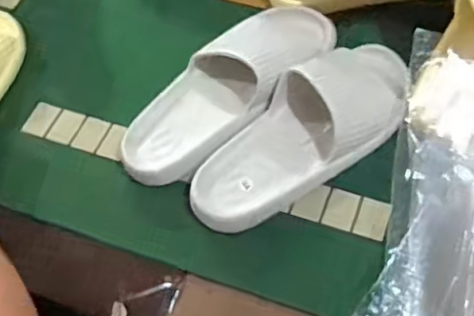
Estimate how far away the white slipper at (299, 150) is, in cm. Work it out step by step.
Edges: (189, 205), (405, 63)
Physical size parallel to the image plane ≈ 25.4 cm
Apparent size = √((405 − 189)² + (205 − 63)²) = 258 px
Focal length ≈ 610 px
Distance = focal length × physical size / apparent size = 610 × 25.4 / 258 = 60.1 cm
